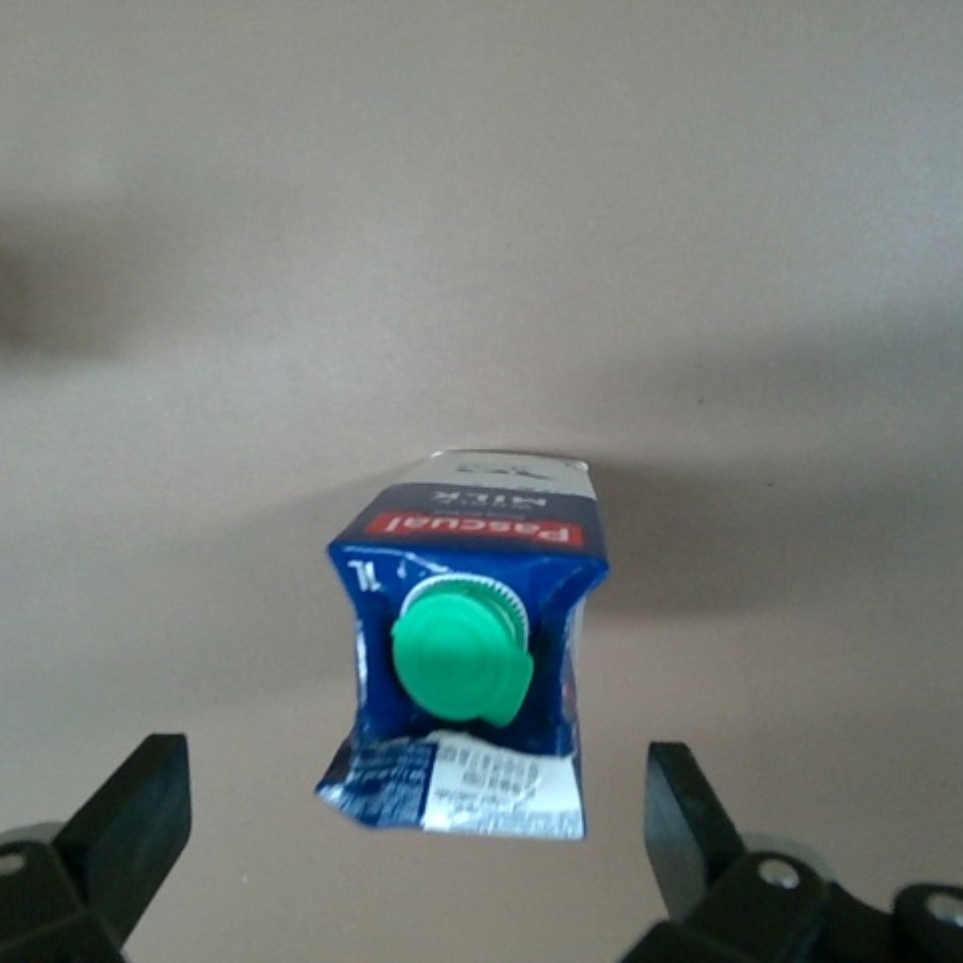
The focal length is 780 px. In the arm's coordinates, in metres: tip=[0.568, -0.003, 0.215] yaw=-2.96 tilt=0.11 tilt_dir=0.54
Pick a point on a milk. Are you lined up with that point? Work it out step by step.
Milk: at (466, 643)
Going straight down, the gripper lands at: (437, 729)
Error right in the image ≈ 0.008 m
Error up in the image ≈ 0.023 m
Image right, in the arm's axes = (cos(yaw), sin(yaw)) = (cos(-2.96), sin(-2.96)) = (-0.984, -0.181)
Image up, in the arm's axes = (-sin(yaw), cos(yaw)) = (0.181, -0.984)
Move = error right * image right + error up * image up = 0.008 * (-0.984, -0.181) + 0.023 * (0.181, -0.984) = (-0.004, -0.024) m
New position = tip + move = (0.568, -0.003) + (-0.004, -0.024) = (0.564, -0.027) m
Distance to move = sqrt((-0.004)^2 + (-0.024)^2) = 0.024 m
Lined up (within 0.02 m)? 0.024 >= 0.02, so no
